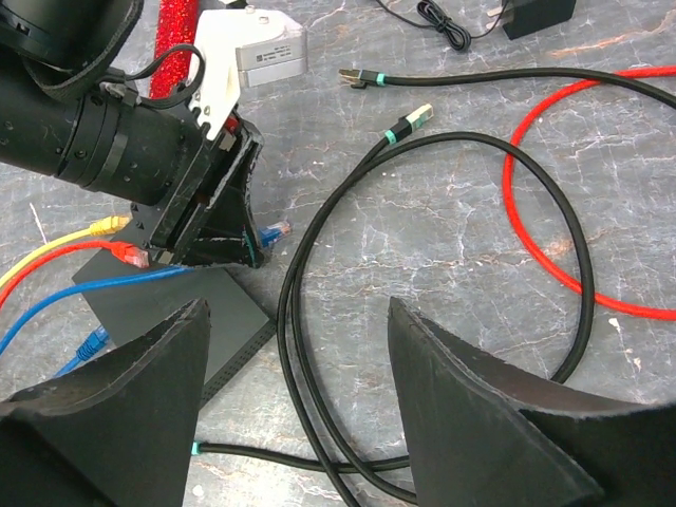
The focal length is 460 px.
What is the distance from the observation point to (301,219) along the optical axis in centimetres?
36.7

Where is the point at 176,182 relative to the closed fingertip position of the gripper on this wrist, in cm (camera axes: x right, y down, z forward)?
(-7.7, -5.8, 10.1)

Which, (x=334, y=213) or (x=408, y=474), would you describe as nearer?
(x=408, y=474)

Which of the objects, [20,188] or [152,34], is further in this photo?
[152,34]

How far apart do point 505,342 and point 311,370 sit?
0.127 m

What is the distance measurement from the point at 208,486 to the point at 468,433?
278mm

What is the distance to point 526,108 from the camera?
1.184 feet

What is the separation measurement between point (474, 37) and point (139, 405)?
41.0 centimetres

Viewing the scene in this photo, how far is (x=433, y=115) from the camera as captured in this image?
37.7 cm

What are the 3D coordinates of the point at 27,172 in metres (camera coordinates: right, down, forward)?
(-0.337, -0.088, 0.468)

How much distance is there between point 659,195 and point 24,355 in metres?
0.503

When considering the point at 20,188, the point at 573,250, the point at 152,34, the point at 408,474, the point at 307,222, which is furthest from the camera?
the point at 152,34

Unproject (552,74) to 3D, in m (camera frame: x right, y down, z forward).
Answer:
(0.164, -0.137, 0.362)

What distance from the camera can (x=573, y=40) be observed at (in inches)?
14.76

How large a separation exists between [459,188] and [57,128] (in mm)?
264

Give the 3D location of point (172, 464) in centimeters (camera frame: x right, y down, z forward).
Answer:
(-3.8, 4.9, 10.3)

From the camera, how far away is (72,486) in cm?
6.0

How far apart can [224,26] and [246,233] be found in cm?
13.4

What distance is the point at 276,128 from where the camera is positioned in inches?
16.13

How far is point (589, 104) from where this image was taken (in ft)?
1.150

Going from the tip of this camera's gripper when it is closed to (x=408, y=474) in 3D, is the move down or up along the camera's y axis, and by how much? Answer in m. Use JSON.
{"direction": "down", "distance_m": 0.117}

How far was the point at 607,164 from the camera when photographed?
0.329 m

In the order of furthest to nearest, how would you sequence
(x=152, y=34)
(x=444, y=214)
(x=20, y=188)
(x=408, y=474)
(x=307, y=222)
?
(x=152, y=34), (x=20, y=188), (x=307, y=222), (x=444, y=214), (x=408, y=474)

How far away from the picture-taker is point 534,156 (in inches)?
13.53

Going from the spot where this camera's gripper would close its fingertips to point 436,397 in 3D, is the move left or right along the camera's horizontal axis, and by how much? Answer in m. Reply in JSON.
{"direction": "right", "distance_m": 0.033}

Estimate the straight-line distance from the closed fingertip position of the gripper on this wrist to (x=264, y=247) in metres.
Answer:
0.219

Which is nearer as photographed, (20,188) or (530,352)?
(530,352)
